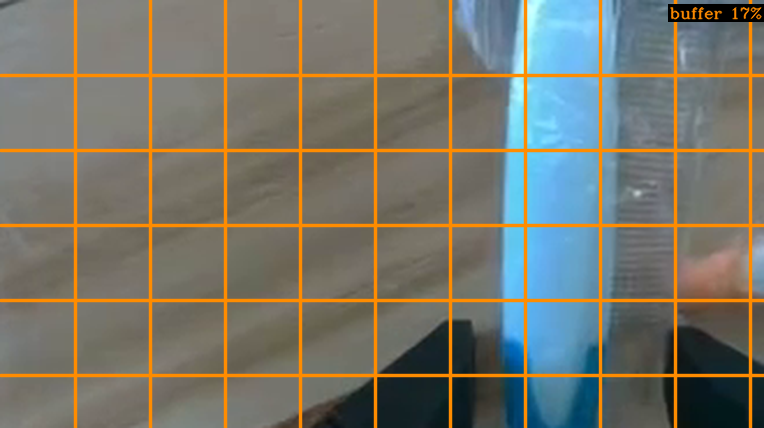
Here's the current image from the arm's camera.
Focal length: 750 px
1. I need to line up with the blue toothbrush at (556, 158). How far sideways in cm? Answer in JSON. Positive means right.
{"right_cm": -0.3}
